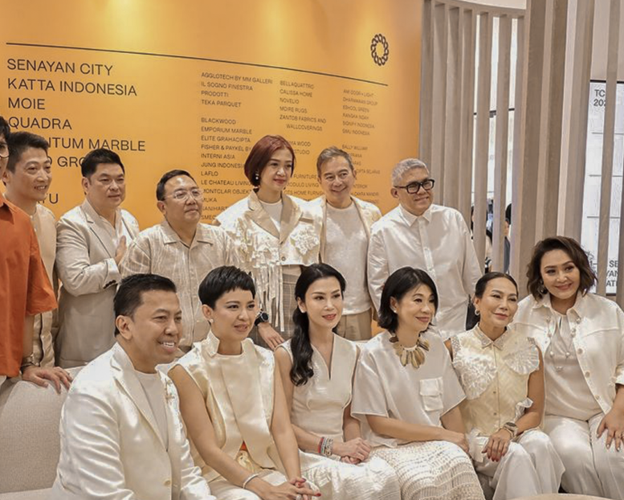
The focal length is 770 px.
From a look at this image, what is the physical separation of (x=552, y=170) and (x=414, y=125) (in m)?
1.59

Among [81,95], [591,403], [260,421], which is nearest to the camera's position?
[260,421]

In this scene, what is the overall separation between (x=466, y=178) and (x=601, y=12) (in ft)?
4.87

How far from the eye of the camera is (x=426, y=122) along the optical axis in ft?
19.4

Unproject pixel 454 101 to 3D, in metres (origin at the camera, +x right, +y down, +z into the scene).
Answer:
(1.09, -1.13, 5.90)

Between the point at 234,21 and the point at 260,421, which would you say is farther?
the point at 234,21

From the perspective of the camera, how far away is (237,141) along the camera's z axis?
4.65m

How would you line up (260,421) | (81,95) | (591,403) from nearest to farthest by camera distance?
(260,421)
(591,403)
(81,95)

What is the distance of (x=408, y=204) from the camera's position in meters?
3.78

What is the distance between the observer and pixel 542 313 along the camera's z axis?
11.8ft

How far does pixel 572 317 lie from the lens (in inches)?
139

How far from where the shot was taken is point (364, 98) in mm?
5307

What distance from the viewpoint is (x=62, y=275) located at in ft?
10.4

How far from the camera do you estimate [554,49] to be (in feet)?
13.9

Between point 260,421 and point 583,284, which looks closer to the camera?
point 260,421

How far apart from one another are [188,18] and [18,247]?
2087 millimetres

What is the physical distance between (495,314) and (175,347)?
157cm

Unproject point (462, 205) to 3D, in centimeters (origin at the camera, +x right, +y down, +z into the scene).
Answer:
(115, -34, 592)

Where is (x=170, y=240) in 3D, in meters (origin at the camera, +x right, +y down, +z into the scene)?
(-0.60, -0.04, 3.25)

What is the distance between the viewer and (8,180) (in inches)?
122

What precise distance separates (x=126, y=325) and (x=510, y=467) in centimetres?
170

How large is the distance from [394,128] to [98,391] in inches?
147

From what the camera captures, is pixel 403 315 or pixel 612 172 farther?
pixel 612 172
